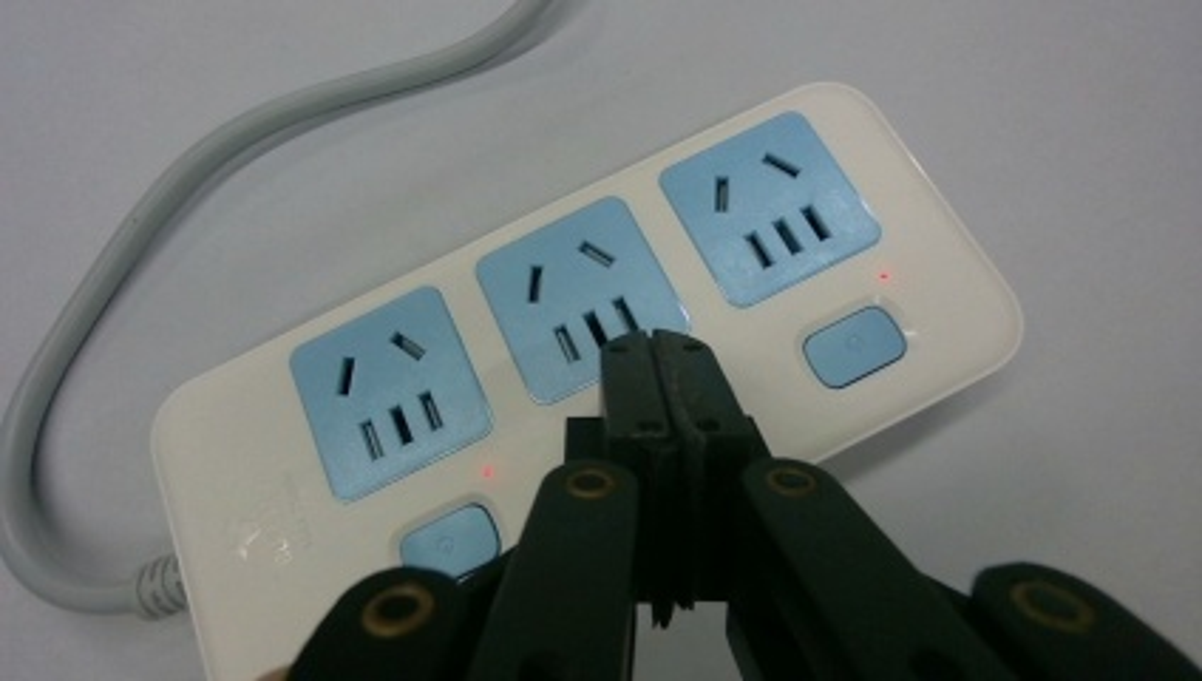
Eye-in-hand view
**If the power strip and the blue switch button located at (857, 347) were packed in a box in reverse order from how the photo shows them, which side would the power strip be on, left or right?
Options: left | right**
right

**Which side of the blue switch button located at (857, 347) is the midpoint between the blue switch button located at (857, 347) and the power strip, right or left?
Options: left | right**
left

